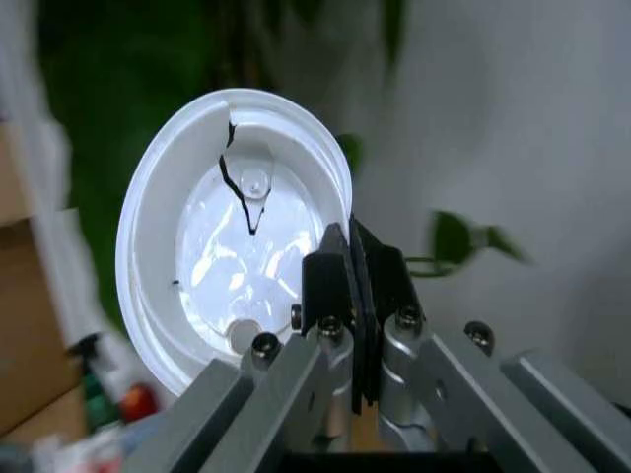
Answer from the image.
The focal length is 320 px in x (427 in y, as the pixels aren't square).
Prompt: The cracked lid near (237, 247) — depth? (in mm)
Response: 163mm

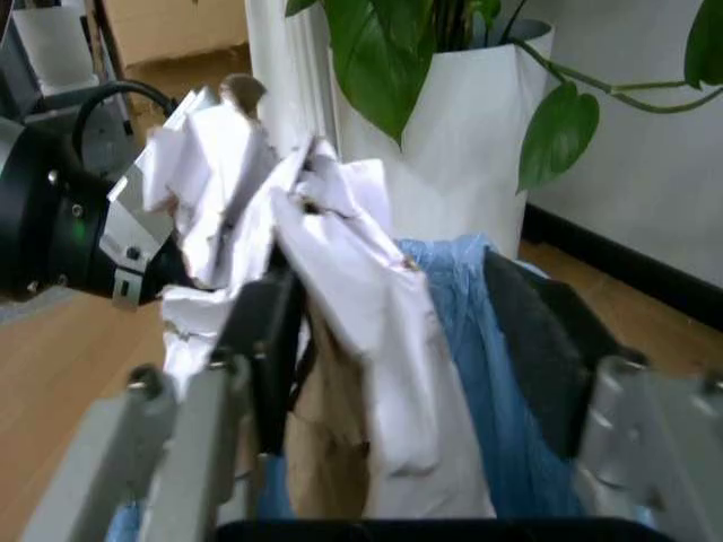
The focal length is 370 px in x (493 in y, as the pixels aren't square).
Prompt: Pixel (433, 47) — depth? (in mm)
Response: 373mm

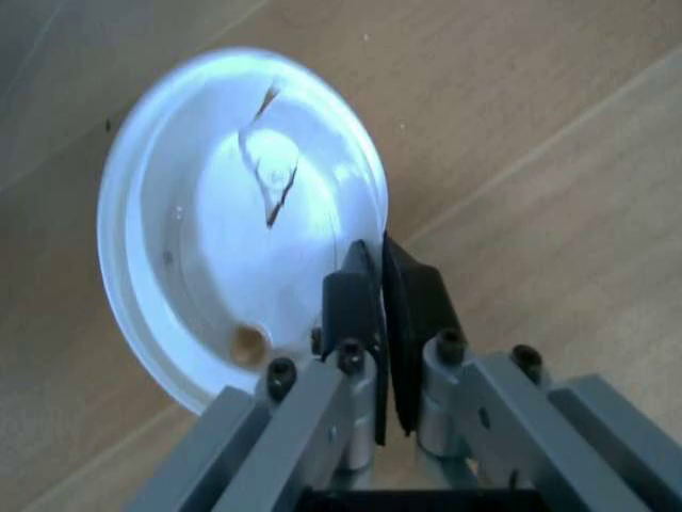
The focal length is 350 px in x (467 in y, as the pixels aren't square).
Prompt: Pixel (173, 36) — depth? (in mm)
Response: 203mm

